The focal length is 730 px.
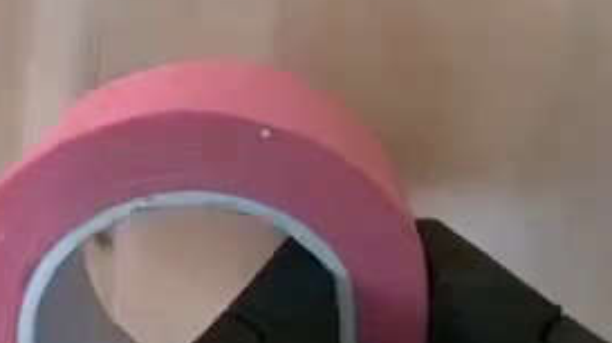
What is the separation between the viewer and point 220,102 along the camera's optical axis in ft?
0.263

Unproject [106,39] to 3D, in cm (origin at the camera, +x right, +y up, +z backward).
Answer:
(-3.5, 2.3, -12.7)

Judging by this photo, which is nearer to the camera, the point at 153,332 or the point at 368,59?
the point at 368,59

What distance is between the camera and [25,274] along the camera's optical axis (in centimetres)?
8.4

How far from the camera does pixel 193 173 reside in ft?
0.259

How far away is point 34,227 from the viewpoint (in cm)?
8.2

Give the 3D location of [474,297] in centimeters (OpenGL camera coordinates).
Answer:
(1.8, -1.4, -7.9)

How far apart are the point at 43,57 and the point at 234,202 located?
0.068 meters

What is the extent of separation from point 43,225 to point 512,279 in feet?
0.175

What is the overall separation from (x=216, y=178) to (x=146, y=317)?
74 mm

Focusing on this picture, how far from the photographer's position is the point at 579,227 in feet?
0.410

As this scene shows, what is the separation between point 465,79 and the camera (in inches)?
4.72

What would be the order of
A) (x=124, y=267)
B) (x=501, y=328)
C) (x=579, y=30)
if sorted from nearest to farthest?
(x=501, y=328)
(x=579, y=30)
(x=124, y=267)

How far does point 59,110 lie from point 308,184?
0.235 feet

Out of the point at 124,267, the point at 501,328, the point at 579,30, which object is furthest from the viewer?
the point at 124,267

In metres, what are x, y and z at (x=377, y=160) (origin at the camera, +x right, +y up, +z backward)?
(0.009, 0.001, -0.090)

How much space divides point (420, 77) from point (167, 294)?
0.064 meters

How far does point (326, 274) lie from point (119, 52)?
0.065 meters

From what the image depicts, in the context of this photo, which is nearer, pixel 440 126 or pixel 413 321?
pixel 413 321

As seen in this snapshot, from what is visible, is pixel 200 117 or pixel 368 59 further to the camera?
pixel 368 59

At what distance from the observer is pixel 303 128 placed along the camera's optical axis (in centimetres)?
8.0

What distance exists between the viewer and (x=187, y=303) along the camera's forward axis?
14.2cm

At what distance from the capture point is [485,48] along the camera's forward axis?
0.385 ft
